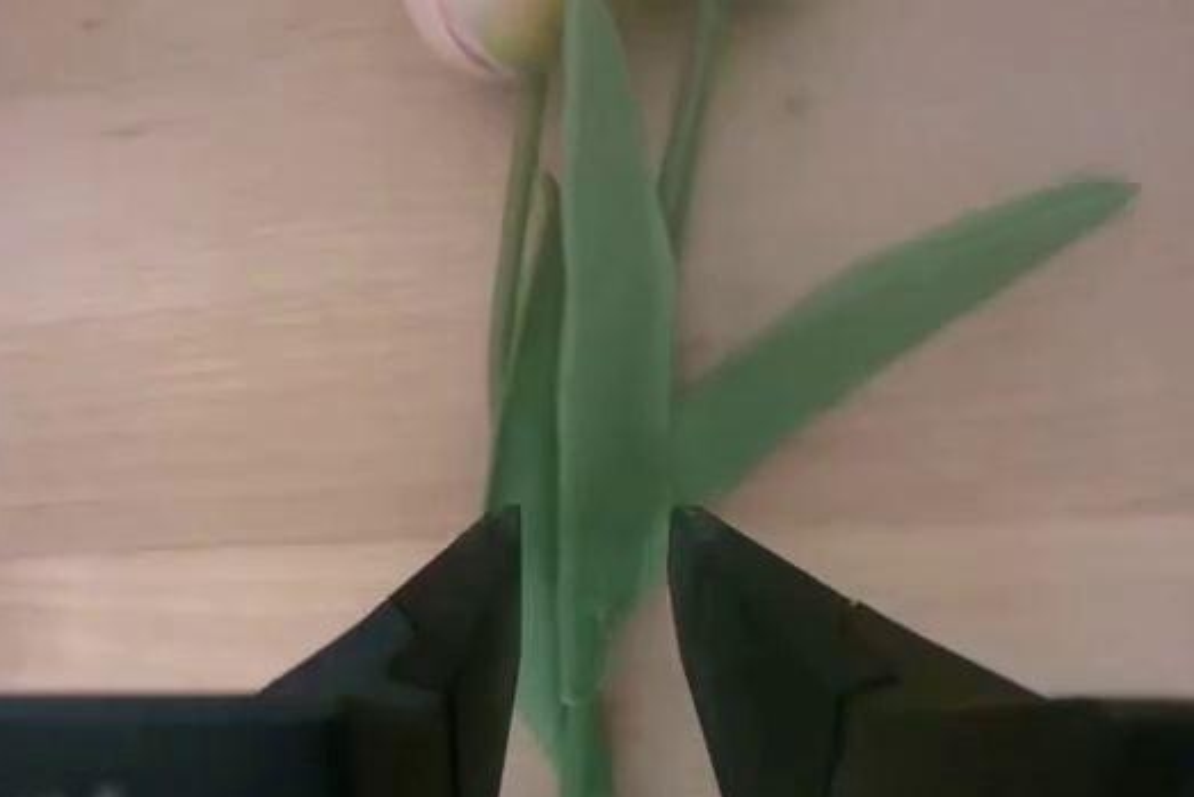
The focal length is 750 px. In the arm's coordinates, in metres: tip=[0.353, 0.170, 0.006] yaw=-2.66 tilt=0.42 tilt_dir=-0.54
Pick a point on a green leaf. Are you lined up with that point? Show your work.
Green leaf: at (896, 298)
Going straight down, the gripper lands at: (619, 520)
Offset right in the picture ≈ 0.043 m
Offset up in the picture ≈ 0.036 m
Picture right, in the arm's axes = (cos(yaw), sin(yaw)) = (cos(-2.66), sin(-2.66)) = (-0.886, -0.463)
Picture up, in the arm's axes = (-sin(yaw), cos(yaw)) = (0.463, -0.886)
Move = offset right * picture right + offset up * picture up = 0.043 * (-0.886, -0.463) + 0.036 * (0.463, -0.886) = (-0.021, -0.052) m
Goal = tip + move = (0.353, 0.170) + (-0.021, -0.052) = (0.332, 0.118) m
Distance to move = sqrt((-0.021)^2 + (-0.052)^2) = 0.056 m
Lined up (within 0.02 m)? 0.056 >= 0.02, so no
